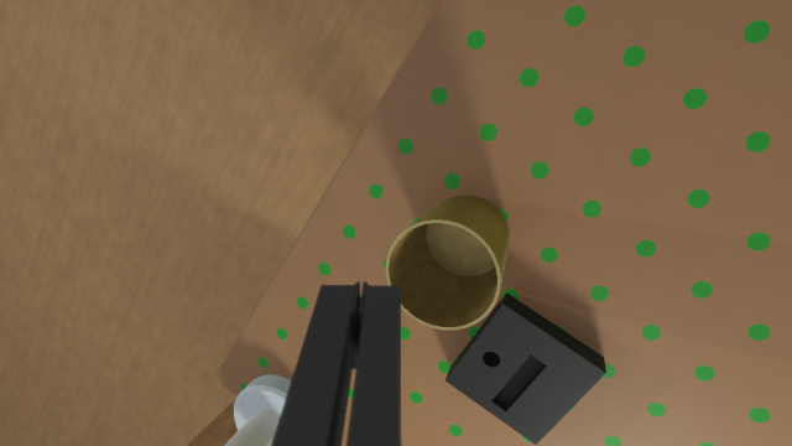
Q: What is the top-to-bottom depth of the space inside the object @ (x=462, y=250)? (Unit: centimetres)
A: 8
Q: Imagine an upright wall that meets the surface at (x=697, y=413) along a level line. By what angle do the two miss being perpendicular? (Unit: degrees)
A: 0
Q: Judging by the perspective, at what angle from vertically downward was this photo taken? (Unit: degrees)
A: 25
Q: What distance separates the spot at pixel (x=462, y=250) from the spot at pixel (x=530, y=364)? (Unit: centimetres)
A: 10
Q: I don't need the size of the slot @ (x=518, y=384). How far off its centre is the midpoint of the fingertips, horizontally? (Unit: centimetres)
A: 16
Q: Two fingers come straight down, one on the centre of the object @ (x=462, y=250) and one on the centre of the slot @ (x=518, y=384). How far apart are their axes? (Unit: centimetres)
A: 11
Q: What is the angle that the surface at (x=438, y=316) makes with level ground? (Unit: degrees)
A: 88
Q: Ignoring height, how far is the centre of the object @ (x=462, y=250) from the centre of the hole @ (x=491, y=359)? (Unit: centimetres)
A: 9
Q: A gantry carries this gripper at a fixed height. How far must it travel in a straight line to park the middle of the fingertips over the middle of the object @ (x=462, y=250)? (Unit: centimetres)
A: 5
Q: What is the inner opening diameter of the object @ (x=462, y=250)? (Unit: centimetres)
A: 7
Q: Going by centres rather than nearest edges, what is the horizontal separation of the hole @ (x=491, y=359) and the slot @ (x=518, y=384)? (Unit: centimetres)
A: 3
